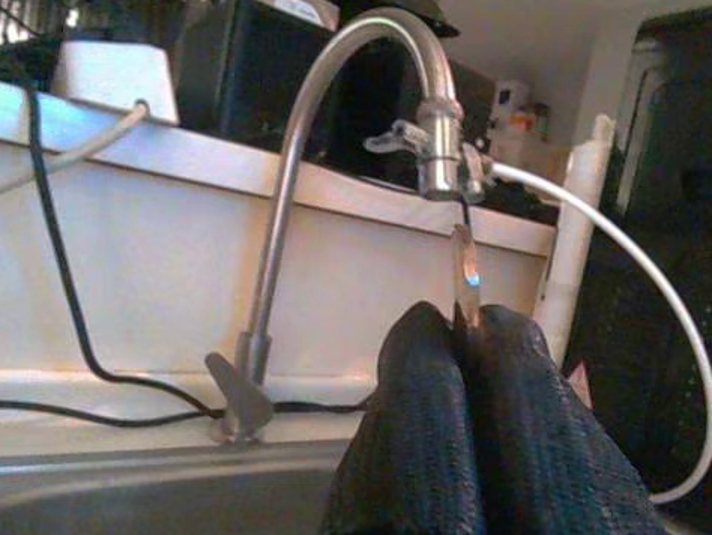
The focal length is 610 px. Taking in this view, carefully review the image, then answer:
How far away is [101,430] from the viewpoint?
1.569 ft

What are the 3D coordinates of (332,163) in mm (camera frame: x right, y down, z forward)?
(-23, -105, 635)

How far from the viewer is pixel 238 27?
601 millimetres

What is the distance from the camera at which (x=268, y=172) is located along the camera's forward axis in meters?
0.528

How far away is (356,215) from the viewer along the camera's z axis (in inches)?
22.86

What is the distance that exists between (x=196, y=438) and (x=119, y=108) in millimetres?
256

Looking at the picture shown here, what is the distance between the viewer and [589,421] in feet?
0.218

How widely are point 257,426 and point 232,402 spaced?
31 millimetres

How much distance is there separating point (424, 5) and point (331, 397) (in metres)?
0.454

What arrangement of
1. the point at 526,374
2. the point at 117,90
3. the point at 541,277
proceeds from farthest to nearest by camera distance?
the point at 541,277 > the point at 117,90 > the point at 526,374

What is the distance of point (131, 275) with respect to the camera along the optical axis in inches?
19.73

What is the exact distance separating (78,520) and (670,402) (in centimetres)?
47.0

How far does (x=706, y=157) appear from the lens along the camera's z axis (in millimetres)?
500

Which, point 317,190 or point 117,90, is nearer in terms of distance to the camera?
point 117,90

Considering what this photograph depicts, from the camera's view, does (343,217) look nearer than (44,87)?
No

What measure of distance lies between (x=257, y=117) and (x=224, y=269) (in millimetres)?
165

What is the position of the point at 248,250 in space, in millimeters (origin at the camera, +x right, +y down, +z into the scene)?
(-94, -14, 553)

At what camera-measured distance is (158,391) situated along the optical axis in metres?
0.513

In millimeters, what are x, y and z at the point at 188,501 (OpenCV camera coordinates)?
(-121, 170, 444)

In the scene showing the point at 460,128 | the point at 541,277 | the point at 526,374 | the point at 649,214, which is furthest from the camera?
the point at 541,277

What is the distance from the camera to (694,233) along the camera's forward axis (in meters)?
0.501

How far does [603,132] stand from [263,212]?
1.170 ft
